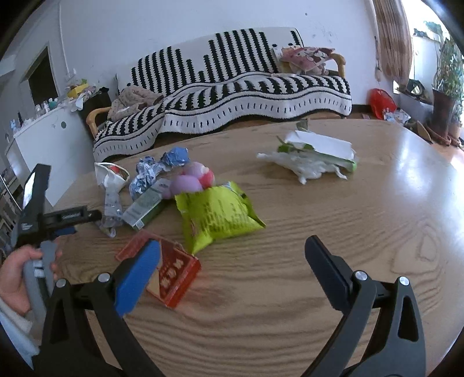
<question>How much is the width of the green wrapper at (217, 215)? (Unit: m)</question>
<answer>0.078m</answer>
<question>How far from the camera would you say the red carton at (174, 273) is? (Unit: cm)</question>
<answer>14.4cm</answer>
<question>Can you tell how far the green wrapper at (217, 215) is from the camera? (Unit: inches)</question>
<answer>6.6in</answer>
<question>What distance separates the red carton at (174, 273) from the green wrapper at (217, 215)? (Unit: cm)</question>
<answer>6.9cm</answer>
